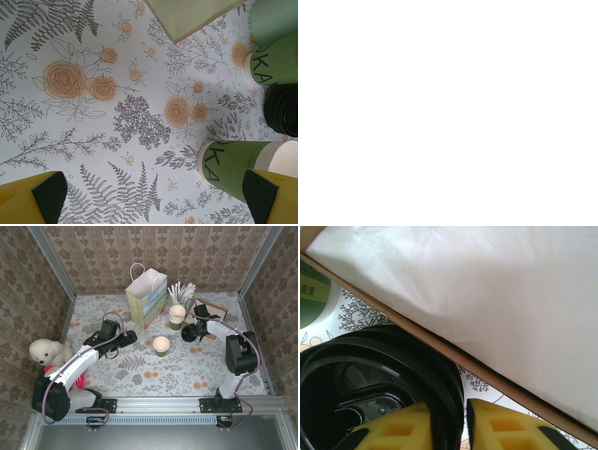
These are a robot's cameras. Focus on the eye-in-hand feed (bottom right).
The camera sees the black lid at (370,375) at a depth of 0.10 m.
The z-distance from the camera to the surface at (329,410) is 0.10 m.
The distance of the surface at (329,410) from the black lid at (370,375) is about 0.03 m.
